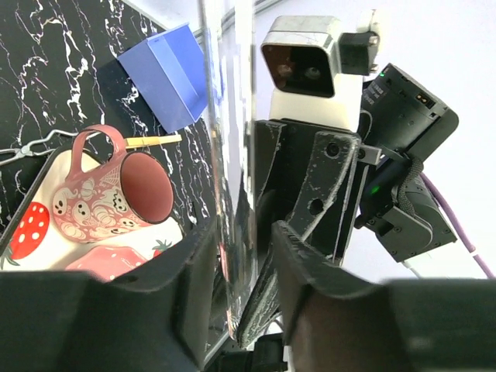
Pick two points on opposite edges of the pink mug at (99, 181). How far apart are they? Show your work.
True size ≈ 12.7 cm
Endpoints: (53, 195), (161, 164)
Apparent size = √((161 - 53)² + (195 - 164)²) = 112 px
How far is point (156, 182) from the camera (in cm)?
37.6
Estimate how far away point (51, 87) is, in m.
0.41
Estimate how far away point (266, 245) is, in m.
0.19
